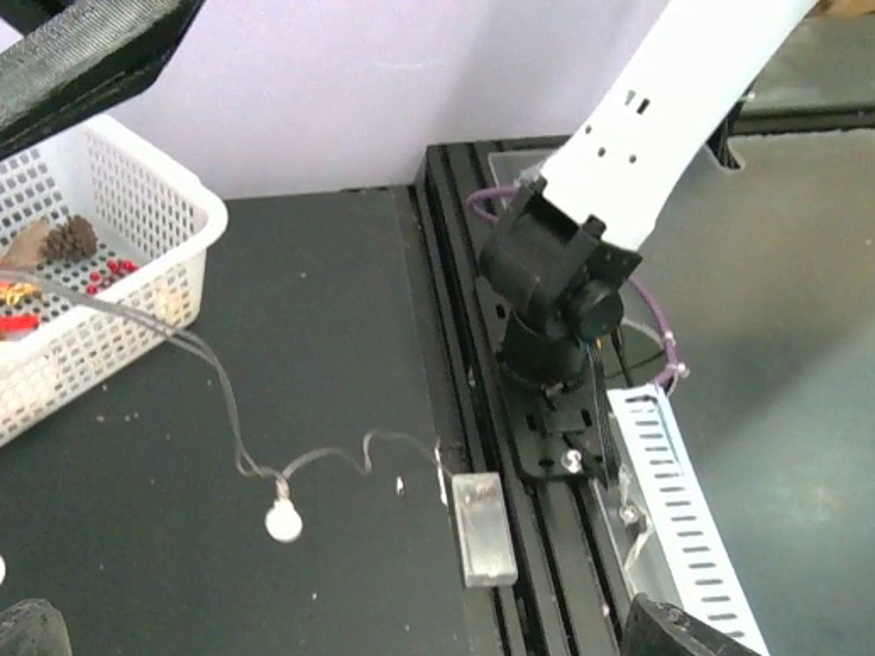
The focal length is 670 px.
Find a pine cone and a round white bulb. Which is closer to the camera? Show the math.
Pine cone: pixel (73, 240), depth ~ 59.4 cm
Round white bulb: pixel (283, 519), depth ~ 45.0 cm
Depths: 45.0 < 59.4
Closer: round white bulb
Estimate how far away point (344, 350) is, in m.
0.539
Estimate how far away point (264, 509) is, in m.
0.456
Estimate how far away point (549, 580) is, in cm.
42.3
